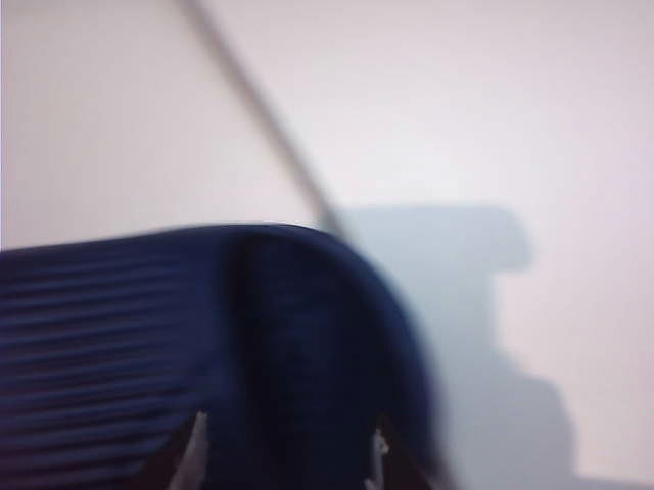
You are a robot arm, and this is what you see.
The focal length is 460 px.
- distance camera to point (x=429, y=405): 16cm
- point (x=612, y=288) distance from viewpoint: 15cm
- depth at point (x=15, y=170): 24cm
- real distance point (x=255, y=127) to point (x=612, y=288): 15cm
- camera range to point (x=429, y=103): 18cm
